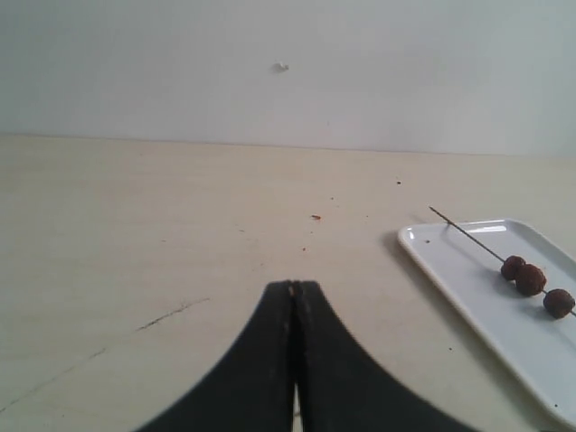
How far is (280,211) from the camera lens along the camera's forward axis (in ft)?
1.739

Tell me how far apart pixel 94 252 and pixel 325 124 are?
0.390m

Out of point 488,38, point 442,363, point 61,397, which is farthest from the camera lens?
point 488,38

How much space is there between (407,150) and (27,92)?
559mm

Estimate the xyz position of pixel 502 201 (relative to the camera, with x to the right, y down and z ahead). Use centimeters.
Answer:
(29.9, -2.1, 62.7)

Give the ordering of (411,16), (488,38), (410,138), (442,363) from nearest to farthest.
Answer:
(442,363) < (411,16) < (488,38) < (410,138)

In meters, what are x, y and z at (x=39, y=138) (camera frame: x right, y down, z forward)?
(-0.338, -0.105, 0.605)

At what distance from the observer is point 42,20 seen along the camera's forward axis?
52.3cm

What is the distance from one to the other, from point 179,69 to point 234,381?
0.576 m

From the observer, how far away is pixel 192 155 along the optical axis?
620mm

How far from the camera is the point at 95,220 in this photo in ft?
1.534

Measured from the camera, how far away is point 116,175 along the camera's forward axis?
549 mm

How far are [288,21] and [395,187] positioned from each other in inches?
10.52

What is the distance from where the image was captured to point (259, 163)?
62.9 centimetres

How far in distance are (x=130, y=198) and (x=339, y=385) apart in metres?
0.480

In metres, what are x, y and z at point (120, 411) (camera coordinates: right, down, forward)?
(-0.109, 0.127, 0.298)

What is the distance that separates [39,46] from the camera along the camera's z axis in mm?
540

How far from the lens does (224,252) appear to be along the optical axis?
44.9 centimetres

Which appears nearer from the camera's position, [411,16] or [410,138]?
[411,16]

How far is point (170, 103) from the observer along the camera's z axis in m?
0.613

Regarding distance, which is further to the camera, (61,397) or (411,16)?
(411,16)

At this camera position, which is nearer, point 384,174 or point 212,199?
point 212,199

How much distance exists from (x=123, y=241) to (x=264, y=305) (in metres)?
0.377
